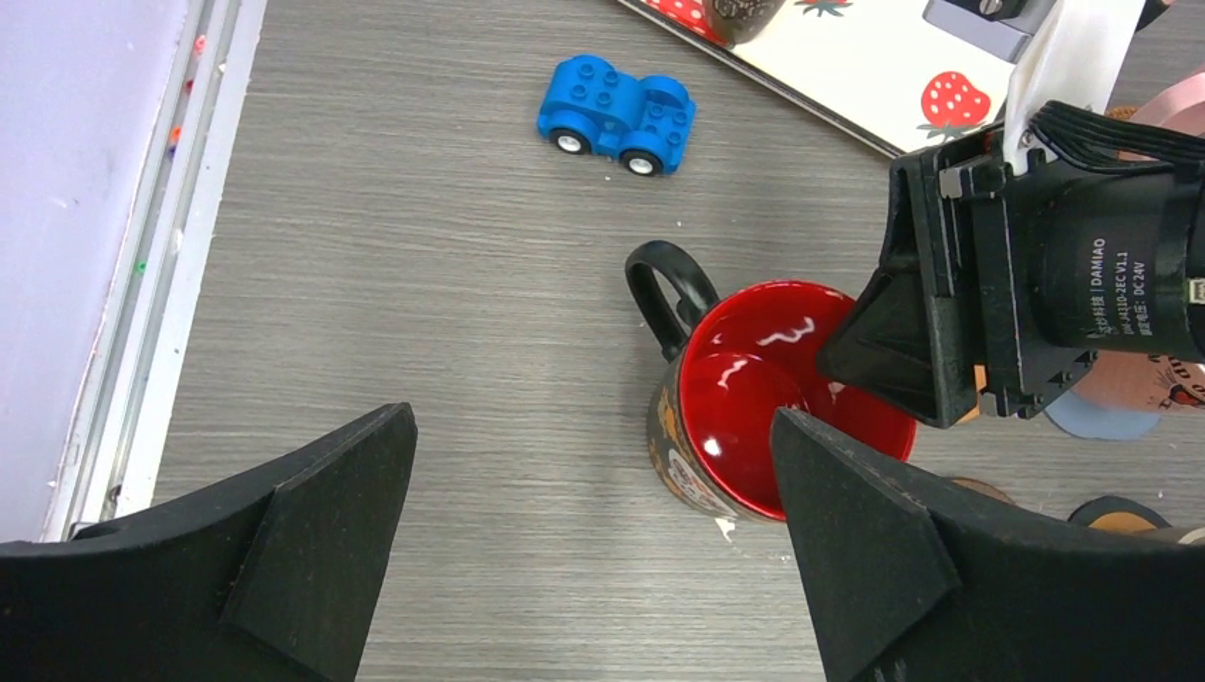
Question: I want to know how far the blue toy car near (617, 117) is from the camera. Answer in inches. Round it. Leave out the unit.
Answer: 15

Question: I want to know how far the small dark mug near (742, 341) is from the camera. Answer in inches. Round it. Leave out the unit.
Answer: 12

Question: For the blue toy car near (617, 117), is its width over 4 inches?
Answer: no

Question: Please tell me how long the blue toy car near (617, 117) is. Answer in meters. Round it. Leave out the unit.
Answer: 0.09

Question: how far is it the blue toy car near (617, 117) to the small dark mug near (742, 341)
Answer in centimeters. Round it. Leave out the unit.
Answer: 16

